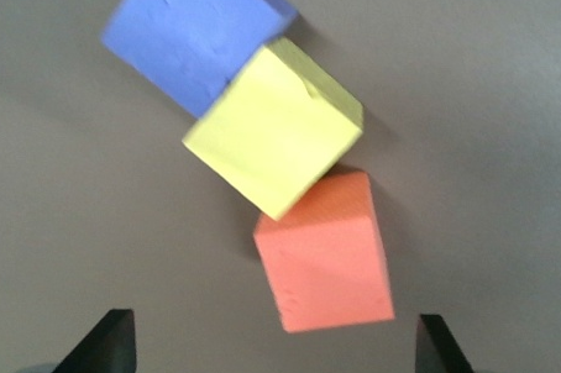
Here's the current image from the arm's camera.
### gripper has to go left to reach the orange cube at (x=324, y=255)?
Nope.

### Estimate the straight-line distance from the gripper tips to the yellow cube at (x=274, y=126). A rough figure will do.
4 inches.

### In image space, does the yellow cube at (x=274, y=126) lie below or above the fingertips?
Above.

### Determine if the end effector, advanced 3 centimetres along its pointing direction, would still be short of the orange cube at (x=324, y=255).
Yep.

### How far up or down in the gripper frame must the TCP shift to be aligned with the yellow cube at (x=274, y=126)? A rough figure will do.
Up 3 inches.

